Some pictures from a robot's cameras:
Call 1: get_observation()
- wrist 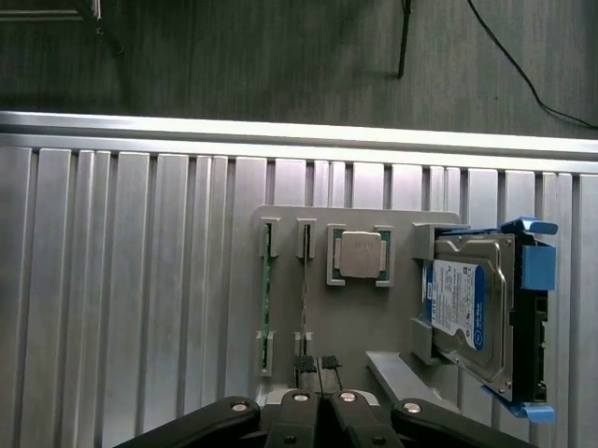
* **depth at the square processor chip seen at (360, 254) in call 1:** 351 mm
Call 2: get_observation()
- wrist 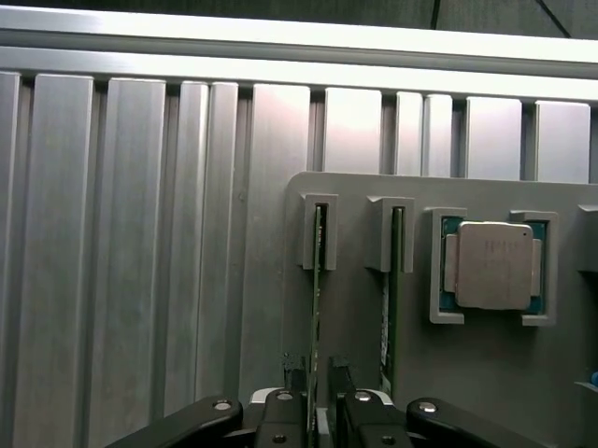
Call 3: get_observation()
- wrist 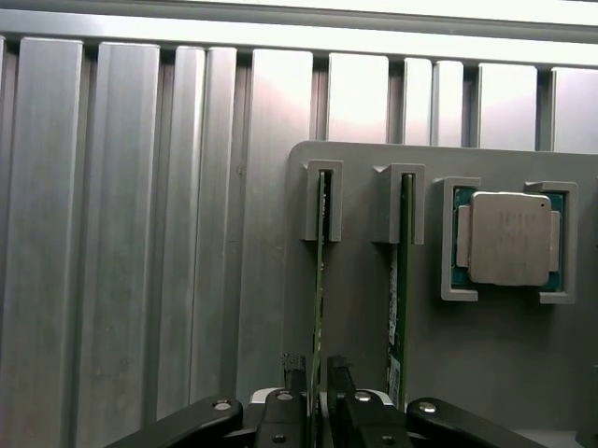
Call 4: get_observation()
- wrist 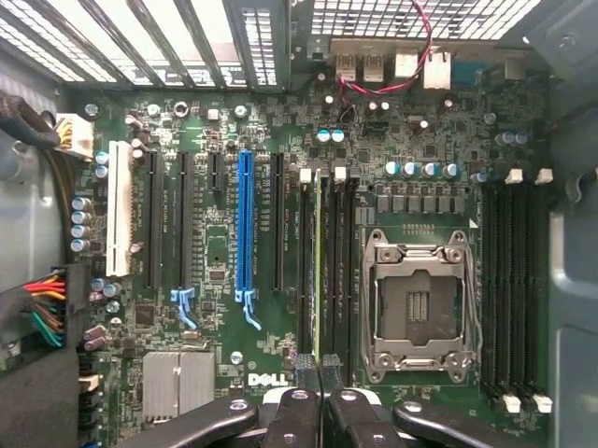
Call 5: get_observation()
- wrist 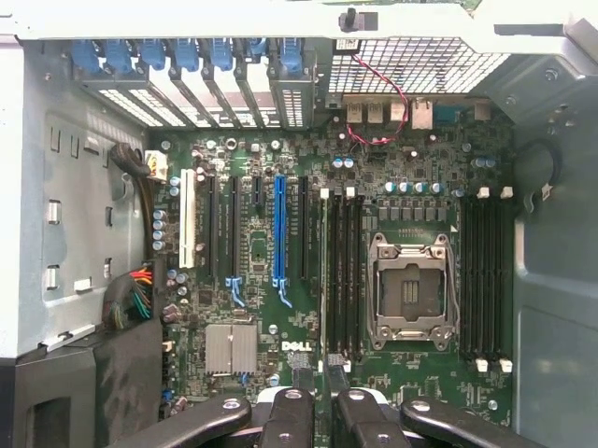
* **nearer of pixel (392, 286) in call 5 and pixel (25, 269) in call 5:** Pixel (25, 269) in call 5
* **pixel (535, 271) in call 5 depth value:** 305 mm
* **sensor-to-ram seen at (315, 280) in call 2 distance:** 168 mm
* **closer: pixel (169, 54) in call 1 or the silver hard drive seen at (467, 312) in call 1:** The silver hard drive seen at (467, 312) in call 1
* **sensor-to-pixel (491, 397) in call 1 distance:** 372 mm
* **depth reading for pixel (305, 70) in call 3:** 190 mm
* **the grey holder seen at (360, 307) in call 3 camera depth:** 180 mm
